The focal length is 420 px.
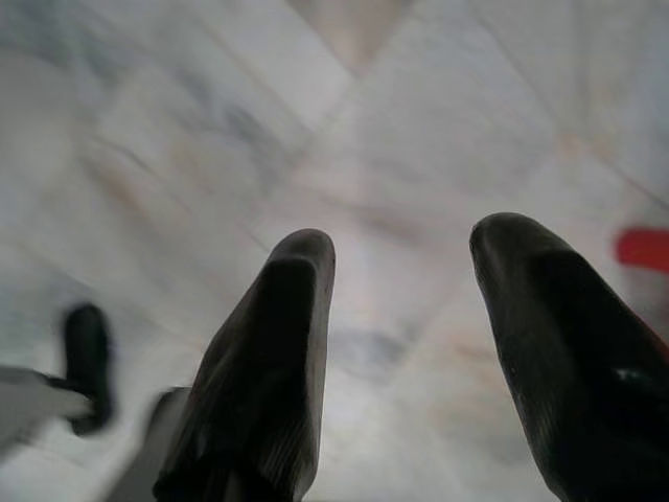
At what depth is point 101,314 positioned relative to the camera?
24.65 inches

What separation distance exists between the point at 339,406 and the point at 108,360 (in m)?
0.361

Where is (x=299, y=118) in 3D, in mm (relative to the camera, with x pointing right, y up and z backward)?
(-53, 193, -638)

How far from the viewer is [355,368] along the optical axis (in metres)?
0.671

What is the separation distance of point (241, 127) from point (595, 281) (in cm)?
61.3

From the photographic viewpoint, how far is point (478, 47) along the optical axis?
661 millimetres

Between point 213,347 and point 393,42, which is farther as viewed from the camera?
point 393,42

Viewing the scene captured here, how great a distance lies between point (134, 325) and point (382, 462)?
454 millimetres

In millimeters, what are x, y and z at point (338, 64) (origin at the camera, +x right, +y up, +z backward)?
(5, 277, -641)

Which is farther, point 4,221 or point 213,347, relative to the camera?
point 4,221

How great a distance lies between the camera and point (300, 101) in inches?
25.10

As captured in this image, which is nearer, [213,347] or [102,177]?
[213,347]

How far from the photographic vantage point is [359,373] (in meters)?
0.673

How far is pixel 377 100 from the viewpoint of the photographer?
64.8 centimetres

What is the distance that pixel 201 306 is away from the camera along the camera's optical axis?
0.640 m

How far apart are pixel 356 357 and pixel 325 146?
333 mm

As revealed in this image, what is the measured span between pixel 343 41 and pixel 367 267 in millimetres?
348

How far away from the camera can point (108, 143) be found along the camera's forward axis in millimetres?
619

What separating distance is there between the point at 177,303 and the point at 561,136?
26.36 inches

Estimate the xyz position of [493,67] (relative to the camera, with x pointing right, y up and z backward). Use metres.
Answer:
(0.253, 0.283, -0.665)

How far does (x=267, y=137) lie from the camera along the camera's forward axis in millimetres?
635
